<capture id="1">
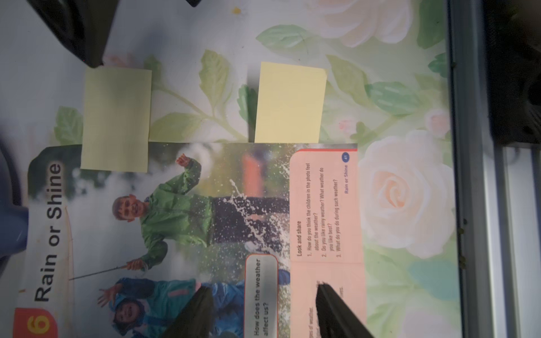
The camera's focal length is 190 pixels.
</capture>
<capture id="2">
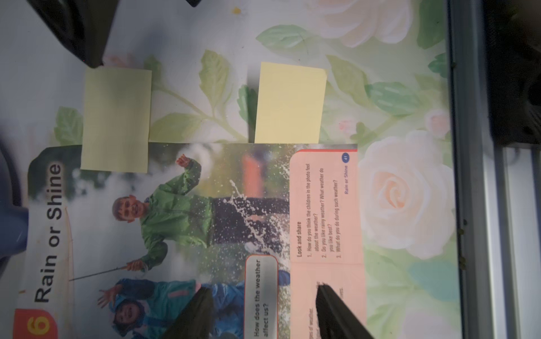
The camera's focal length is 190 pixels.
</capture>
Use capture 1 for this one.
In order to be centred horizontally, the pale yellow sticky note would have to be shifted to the right.
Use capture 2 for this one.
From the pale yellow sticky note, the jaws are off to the right as seen in the photo.
